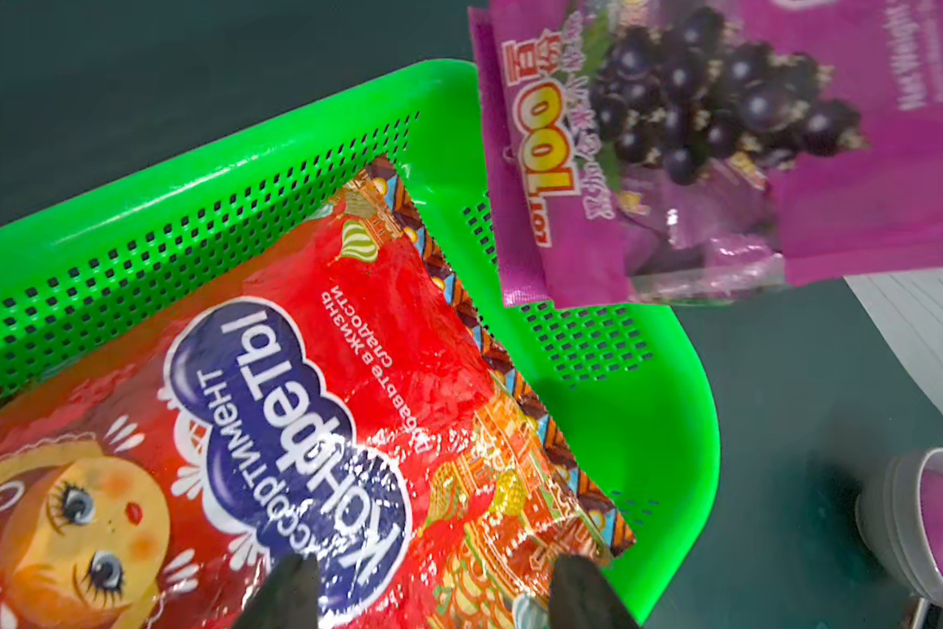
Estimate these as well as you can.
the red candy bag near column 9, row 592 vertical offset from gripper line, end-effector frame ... Down: 6 cm.
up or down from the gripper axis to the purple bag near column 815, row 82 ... Up.
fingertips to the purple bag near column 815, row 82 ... 16 cm.
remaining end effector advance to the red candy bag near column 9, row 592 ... 4 cm.
